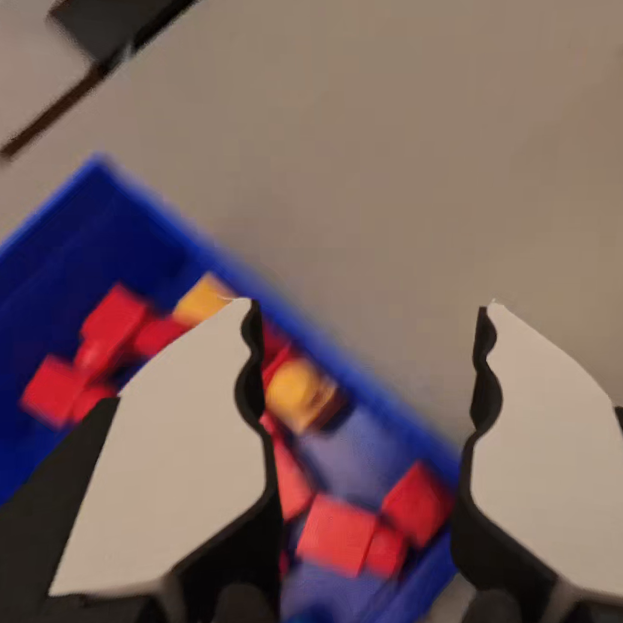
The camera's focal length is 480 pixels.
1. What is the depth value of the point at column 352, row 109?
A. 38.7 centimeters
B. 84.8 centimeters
A. 38.7 centimeters
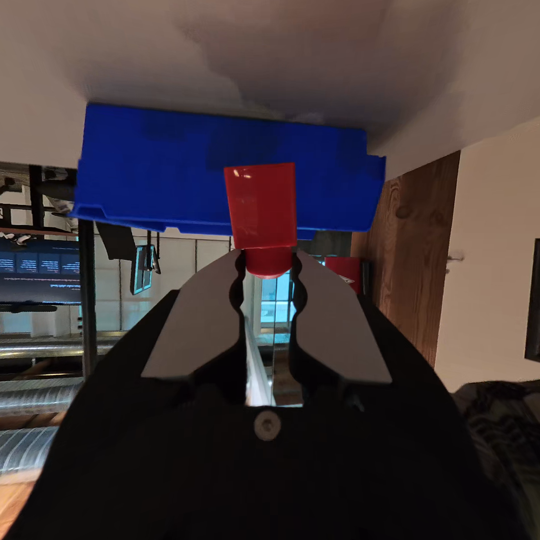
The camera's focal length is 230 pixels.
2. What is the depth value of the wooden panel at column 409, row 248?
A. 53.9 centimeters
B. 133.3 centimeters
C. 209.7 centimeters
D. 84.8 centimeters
A. 53.9 centimeters
